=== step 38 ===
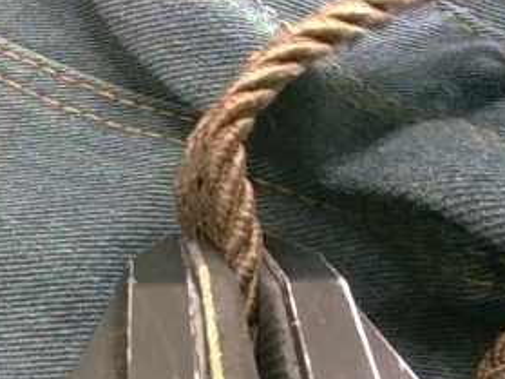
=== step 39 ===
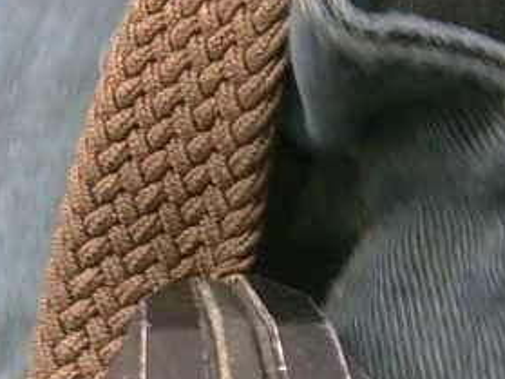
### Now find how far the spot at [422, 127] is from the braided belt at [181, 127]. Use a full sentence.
A straight line from the braided belt at [181, 127] to the spot at [422, 127] would be 3.2 cm long.

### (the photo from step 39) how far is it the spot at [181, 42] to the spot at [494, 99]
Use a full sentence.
The spot at [181, 42] and the spot at [494, 99] are 4.4 cm apart.

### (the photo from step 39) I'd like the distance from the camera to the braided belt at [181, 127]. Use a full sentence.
The braided belt at [181, 127] is at a depth of 10.0 cm.

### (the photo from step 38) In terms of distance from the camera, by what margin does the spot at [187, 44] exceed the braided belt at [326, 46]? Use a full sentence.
Along the optical axis, the spot at [187, 44] is offset behind the braided belt at [326, 46] by 4.3 cm.

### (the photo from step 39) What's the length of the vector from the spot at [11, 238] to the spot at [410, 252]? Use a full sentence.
The distance from the spot at [11, 238] to the spot at [410, 252] is 11.6 cm.

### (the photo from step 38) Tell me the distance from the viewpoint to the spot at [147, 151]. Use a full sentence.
The depth of the spot at [147, 151] is 12.3 cm.

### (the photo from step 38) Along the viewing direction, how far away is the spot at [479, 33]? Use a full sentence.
Measured from the camera, the spot at [479, 33] is 13.2 cm away.

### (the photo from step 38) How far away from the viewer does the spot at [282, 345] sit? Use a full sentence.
Along the camera's viewing axis, the spot at [282, 345] is 6.8 cm out.

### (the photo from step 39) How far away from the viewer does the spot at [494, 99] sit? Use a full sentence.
The camera sees the spot at [494, 99] at a depth of 8.0 cm.

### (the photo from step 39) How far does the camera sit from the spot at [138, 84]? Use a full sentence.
Along the camera's viewing axis, the spot at [138, 84] is 10.4 cm out.

